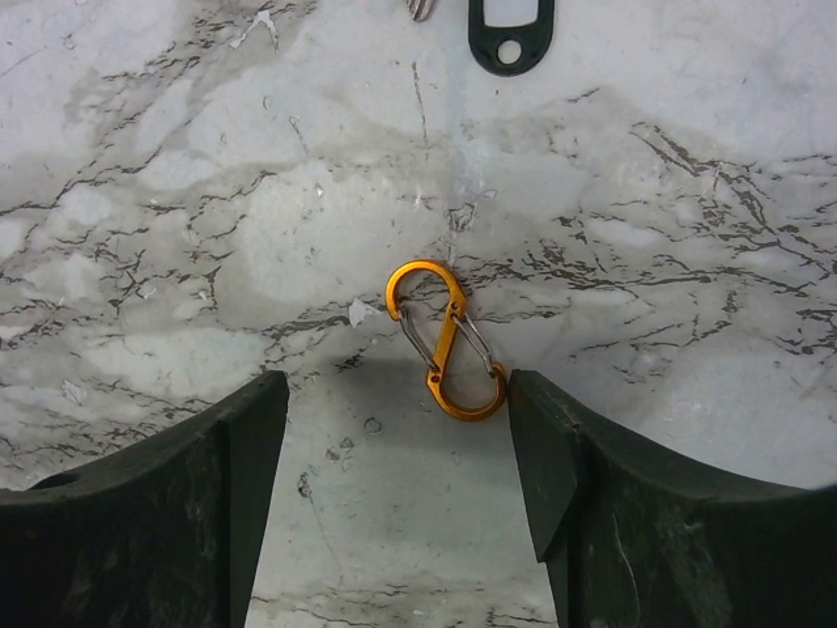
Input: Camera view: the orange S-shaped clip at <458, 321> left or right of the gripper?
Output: right
